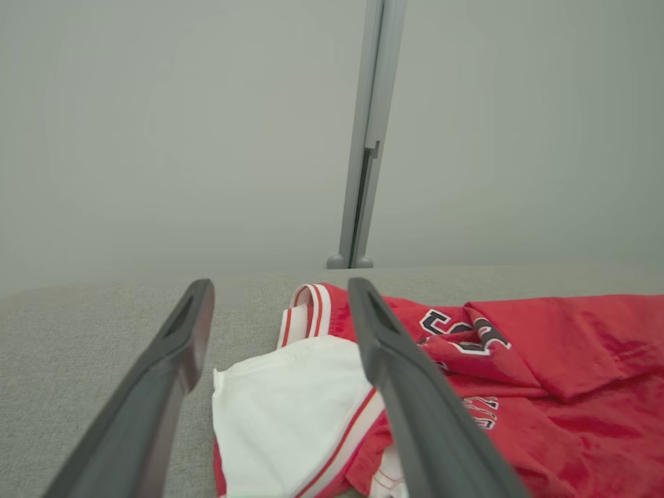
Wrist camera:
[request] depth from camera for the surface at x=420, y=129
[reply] It's 724 millimeters away.
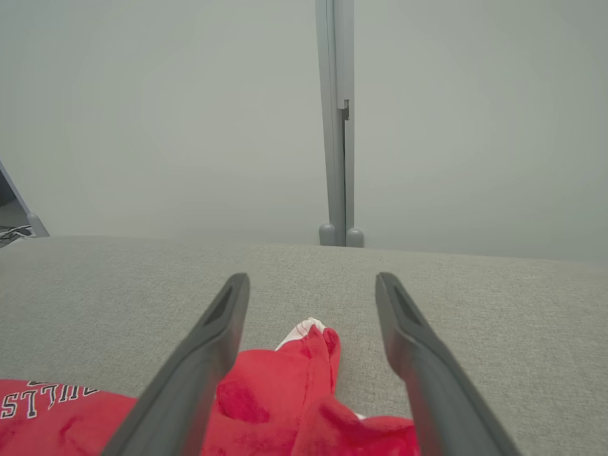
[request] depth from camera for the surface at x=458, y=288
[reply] It's 312 millimeters away.
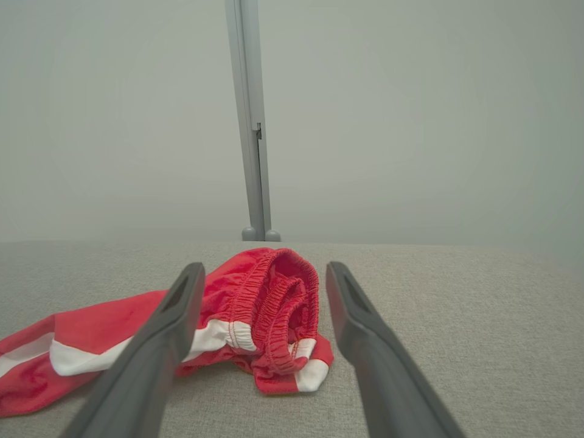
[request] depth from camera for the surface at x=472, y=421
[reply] It's 212 millimeters away.
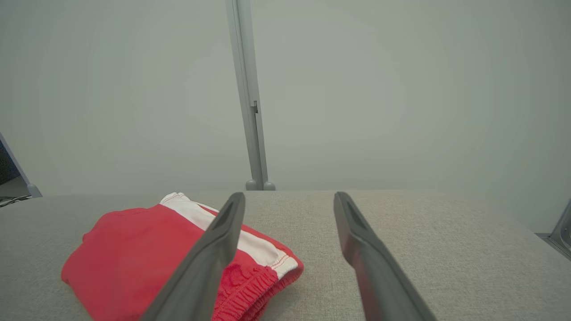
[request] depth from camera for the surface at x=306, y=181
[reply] It's 733 millimeters away.
